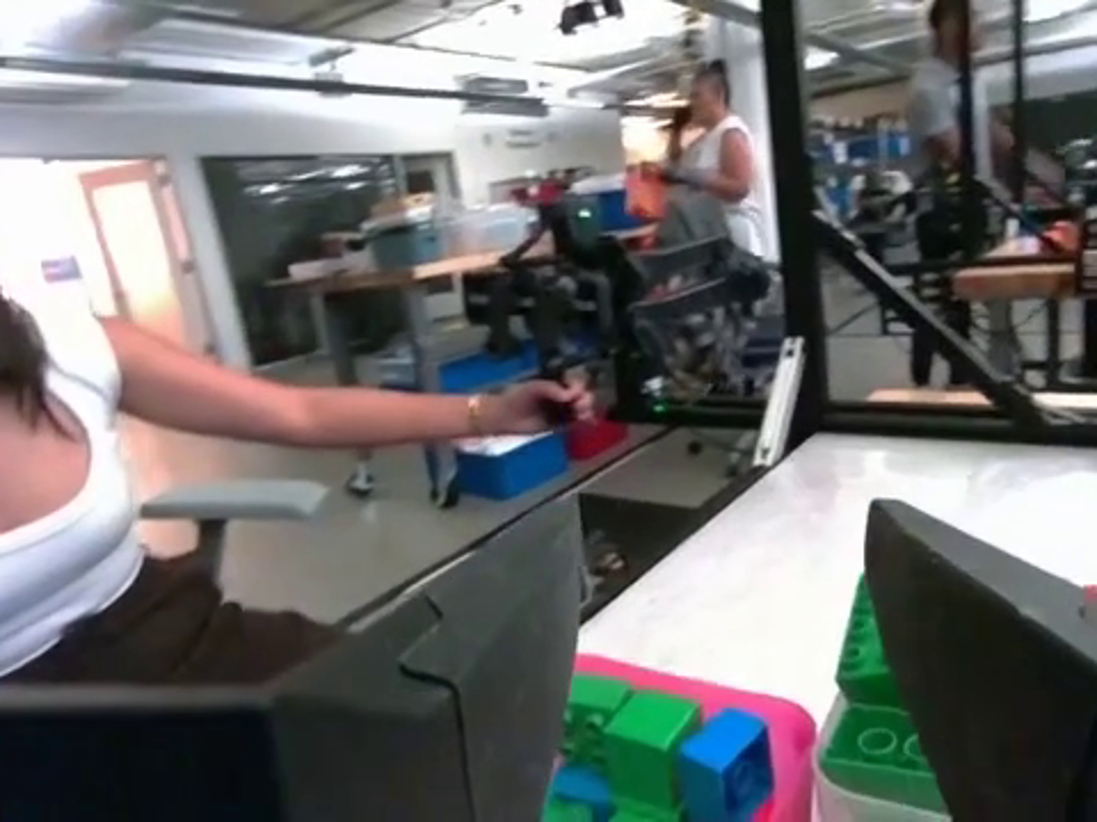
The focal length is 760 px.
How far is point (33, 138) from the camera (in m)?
4.299
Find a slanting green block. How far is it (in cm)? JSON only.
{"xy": [595, 695], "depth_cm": 30.7}
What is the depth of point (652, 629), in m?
0.483
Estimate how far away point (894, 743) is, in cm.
25.1
